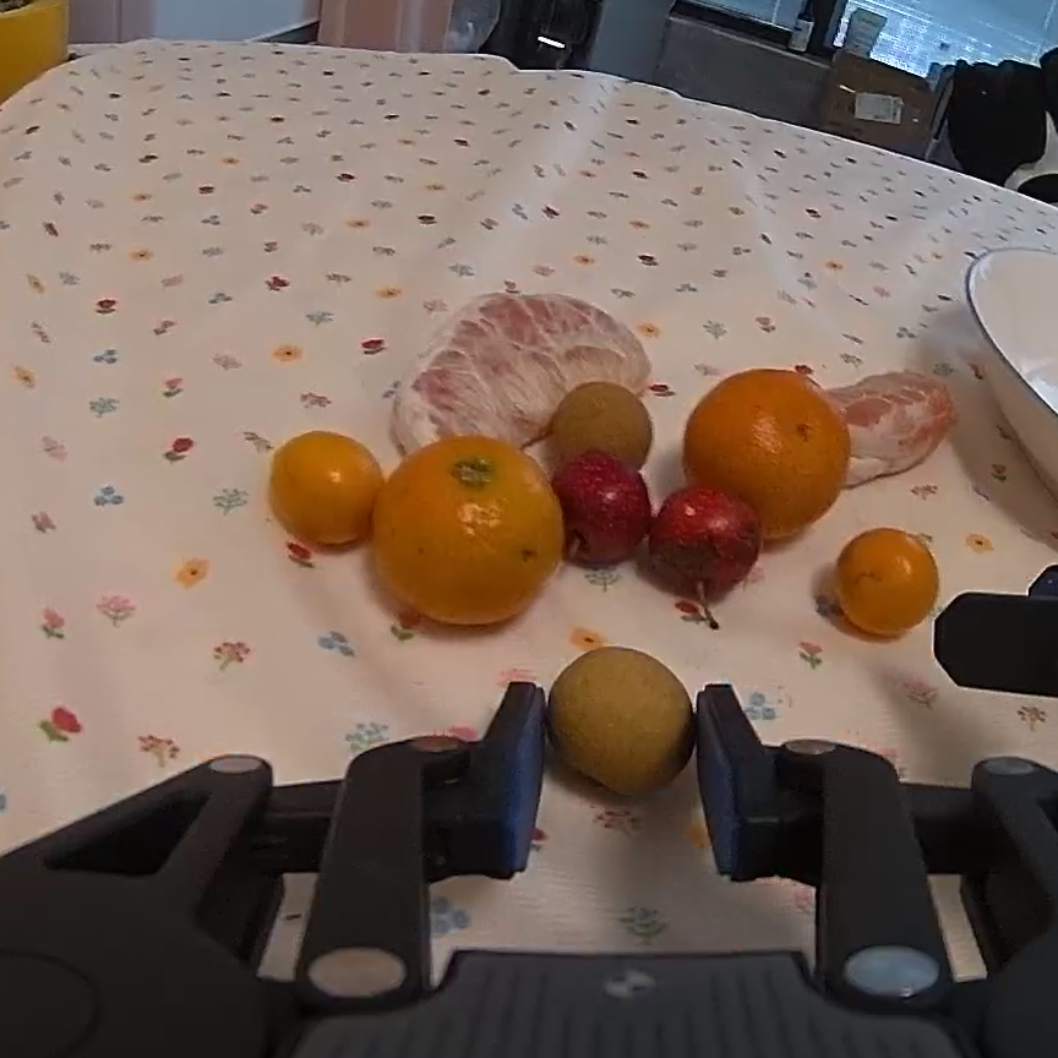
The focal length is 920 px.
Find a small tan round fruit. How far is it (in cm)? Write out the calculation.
Location: (623, 735)
Endpoints: (620, 647), (620, 795)
Apparent size = 795 - 647 = 148 px
True size ≈ 2.5 cm
Distance from the camera = focal length · true size / apparent size = 920 · 2.5 / 148 = 15.5 cm
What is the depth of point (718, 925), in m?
0.15
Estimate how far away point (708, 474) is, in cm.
21.4
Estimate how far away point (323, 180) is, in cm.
33.1
